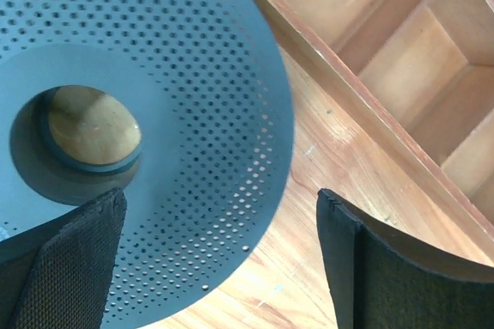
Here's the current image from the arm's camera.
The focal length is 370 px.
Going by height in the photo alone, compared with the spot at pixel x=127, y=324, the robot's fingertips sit higher.
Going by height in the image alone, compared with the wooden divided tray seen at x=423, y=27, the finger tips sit lower.
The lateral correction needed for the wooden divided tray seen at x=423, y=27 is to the right.
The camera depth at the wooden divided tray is 0.25 metres.
